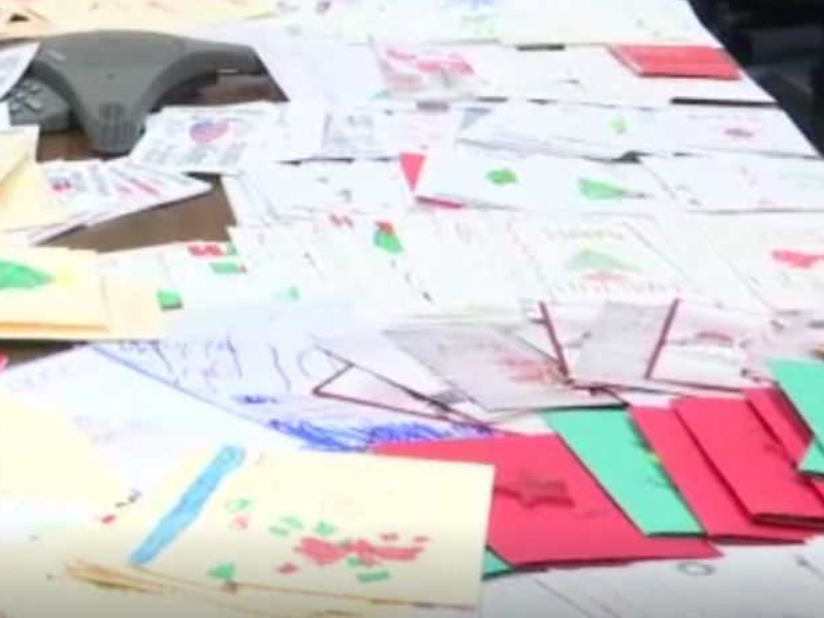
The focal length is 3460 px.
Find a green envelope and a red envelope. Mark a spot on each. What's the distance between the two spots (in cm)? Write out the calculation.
Green envelope: pixel (627, 470), depth: about 284.3 cm
Red envelope: pixel (553, 503), depth: about 279.1 cm
Gap across the image: about 7.2 cm
Depth gap = 284.3 - 279.1 = 5.2 cm
Total distance = sqrt(gap across the image^2 + depth gap^2) = sqrt(7.2^2 + 5.2^2) = 8.9 cm
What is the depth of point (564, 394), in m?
2.977
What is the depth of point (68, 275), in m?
3.198
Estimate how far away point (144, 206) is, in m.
3.412
